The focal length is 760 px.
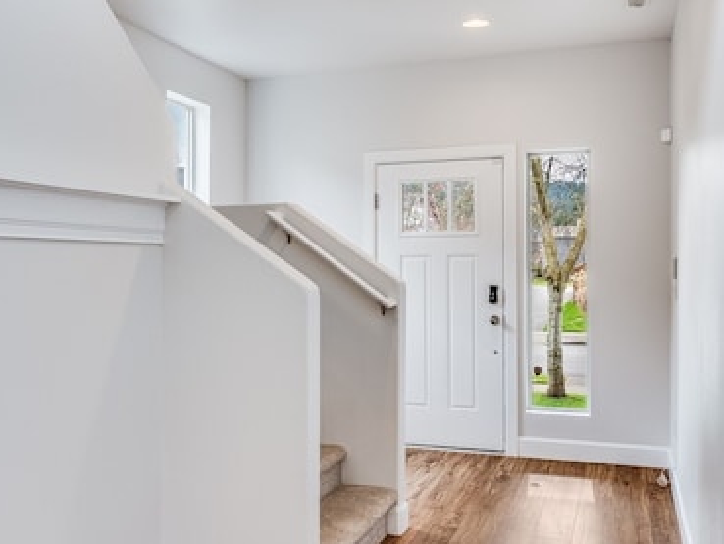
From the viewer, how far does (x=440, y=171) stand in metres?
5.09

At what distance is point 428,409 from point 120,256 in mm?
3125

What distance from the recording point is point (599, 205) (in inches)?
188

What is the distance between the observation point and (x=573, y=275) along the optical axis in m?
4.92

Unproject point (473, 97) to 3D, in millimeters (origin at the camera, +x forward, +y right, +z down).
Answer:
(4994, 719, -1131)

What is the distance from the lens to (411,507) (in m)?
3.80

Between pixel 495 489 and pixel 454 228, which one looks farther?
pixel 454 228

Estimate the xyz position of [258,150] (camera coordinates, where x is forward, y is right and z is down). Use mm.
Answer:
(5505, -758, -882)

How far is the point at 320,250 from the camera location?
3.43 metres

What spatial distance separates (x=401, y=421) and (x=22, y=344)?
1881 millimetres

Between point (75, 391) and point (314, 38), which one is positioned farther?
point (314, 38)

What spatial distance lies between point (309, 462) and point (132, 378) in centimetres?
62

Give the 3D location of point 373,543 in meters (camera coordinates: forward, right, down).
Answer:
(3.22, 0.05, 1.14)

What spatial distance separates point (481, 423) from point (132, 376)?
3.04 meters

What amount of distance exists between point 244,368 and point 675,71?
2942 millimetres

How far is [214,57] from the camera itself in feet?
16.1

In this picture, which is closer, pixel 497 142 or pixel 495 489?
pixel 495 489

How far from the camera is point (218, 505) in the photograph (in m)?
2.46

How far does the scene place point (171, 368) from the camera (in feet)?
8.29

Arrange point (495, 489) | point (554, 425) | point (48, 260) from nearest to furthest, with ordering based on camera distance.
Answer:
1. point (48, 260)
2. point (495, 489)
3. point (554, 425)

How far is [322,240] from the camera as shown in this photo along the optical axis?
3529mm

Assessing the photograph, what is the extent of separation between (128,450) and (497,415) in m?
3.04

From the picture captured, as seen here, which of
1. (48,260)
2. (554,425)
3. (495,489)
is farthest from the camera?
(554,425)
